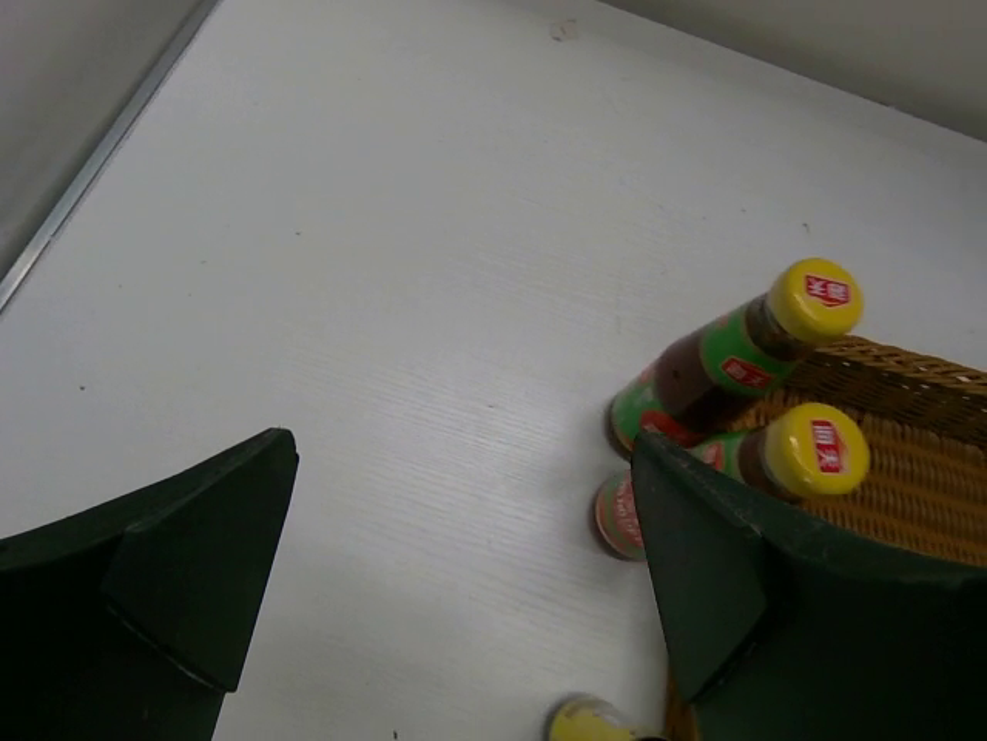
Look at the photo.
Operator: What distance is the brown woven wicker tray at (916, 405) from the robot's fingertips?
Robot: 0.396 metres
